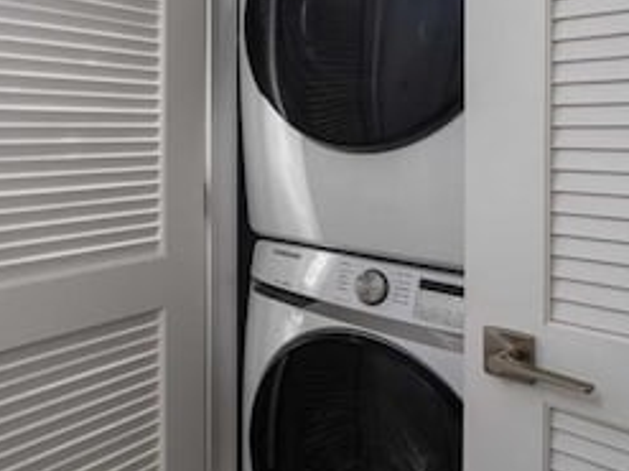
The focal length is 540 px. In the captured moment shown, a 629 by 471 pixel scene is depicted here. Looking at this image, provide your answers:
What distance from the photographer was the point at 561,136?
78 cm

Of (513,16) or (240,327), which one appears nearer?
(513,16)

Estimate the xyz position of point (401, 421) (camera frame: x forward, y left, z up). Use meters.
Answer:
(1.14, -0.14, -0.32)

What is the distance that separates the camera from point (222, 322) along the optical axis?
1.32 m

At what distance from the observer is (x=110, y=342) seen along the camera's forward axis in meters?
1.06

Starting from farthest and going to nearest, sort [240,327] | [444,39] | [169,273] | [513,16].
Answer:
[240,327] → [169,273] → [444,39] → [513,16]

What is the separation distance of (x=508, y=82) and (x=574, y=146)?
0.39ft

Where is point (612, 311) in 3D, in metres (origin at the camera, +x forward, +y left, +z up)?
(0.80, -0.36, -0.08)

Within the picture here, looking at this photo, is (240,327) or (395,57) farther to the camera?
(240,327)

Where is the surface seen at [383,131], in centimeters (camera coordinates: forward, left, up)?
(103, -11, 21)

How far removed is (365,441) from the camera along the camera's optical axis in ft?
3.92

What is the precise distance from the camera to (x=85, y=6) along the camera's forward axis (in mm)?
878

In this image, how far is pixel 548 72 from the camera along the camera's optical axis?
2.52 feet

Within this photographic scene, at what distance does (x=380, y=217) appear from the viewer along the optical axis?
109cm

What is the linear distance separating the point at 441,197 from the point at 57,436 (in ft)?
2.67

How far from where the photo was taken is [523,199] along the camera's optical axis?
82 cm

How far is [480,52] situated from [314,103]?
38 centimetres

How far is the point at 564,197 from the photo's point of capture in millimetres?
802

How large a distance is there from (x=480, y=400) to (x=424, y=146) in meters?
0.41

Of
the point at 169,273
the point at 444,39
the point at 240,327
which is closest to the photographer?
the point at 444,39

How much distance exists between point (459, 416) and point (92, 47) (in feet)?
3.00

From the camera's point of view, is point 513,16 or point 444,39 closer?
point 513,16

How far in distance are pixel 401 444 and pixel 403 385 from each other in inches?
4.8
